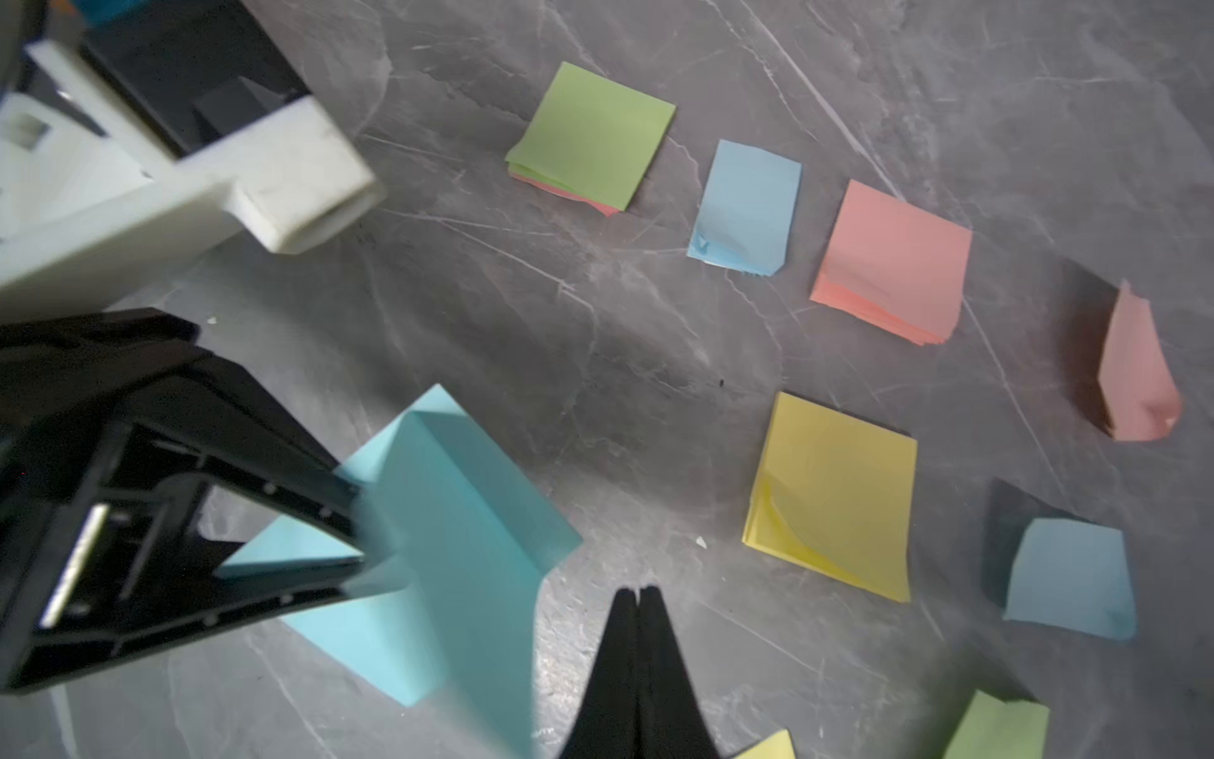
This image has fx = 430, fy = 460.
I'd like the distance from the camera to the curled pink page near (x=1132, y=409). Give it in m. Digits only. 0.231
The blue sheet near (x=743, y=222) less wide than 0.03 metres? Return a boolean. false
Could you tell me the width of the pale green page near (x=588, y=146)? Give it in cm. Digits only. 7.5
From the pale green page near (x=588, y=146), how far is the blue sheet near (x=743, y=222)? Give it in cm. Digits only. 9.8
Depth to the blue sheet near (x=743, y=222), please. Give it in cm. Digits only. 23.6
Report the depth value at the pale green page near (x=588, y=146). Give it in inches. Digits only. 9.7
